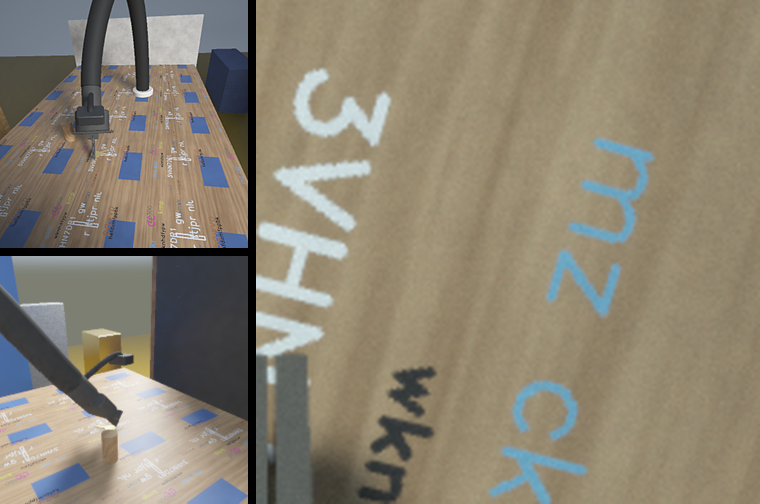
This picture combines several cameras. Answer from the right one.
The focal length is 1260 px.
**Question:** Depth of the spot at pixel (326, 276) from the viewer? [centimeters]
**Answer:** roughly 15.8 centimeters

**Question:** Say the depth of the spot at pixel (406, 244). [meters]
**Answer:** roughly 0.160 meters

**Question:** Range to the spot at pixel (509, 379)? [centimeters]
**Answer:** roughly 16.7 centimeters

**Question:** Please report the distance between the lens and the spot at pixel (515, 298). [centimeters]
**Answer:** roughly 16.5 centimeters

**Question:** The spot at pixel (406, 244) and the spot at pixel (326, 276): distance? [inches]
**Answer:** roughly 0.4 inches

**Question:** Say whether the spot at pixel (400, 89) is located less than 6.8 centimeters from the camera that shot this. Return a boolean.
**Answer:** false

